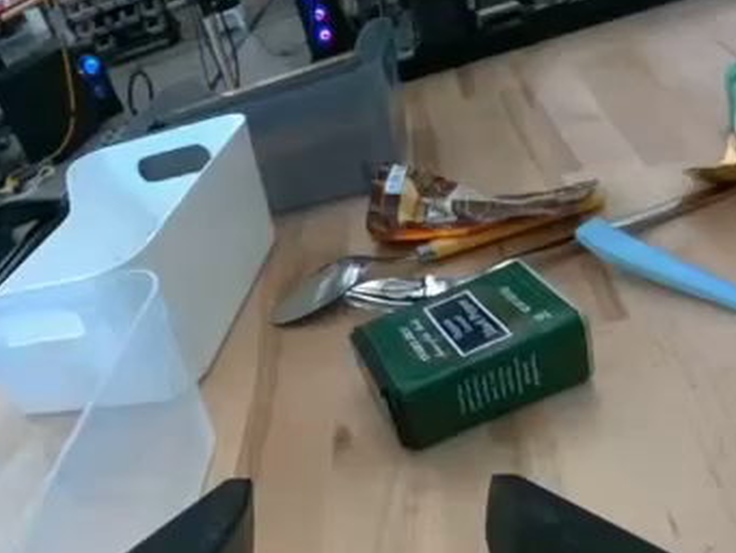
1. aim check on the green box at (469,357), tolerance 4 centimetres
No
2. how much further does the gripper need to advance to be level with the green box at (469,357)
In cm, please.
15.5 centimetres
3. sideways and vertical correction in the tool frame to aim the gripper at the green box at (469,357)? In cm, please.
5.0 centimetres to the right / 2.6 centimetres down
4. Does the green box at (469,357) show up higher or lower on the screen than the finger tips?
Higher
